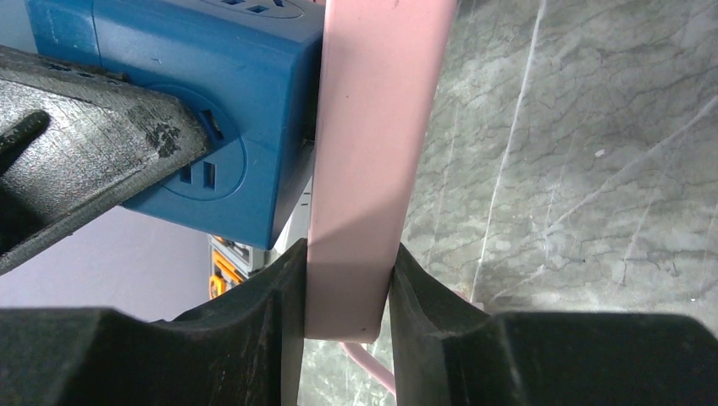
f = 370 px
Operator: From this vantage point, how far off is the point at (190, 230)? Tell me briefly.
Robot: Roughly 74.2 centimeters from the viewpoint.
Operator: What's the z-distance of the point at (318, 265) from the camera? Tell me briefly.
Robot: It's about 11.2 centimeters away.
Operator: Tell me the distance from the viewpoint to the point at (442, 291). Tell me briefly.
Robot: I'd estimate 9.1 centimeters.
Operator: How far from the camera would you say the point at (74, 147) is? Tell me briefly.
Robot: That's 8.1 centimeters.
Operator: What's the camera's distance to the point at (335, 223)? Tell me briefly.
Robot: About 10.4 centimeters.
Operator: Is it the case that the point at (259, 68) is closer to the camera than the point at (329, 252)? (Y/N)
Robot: Y.
